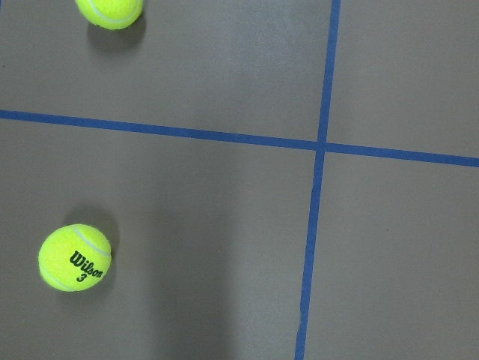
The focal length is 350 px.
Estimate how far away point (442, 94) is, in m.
0.386
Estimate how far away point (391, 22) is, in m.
0.392
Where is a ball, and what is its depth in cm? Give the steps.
Location: (75, 253)
Edges: (74, 224), (74, 290)
Size in pixels = 290 - 224 = 66 px
Actual size ≈ 6.5 cm
Depth = focal length × actual size / size in pixels = 350 × 6.5 / 66 = 34.5 cm
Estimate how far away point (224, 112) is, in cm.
39.6
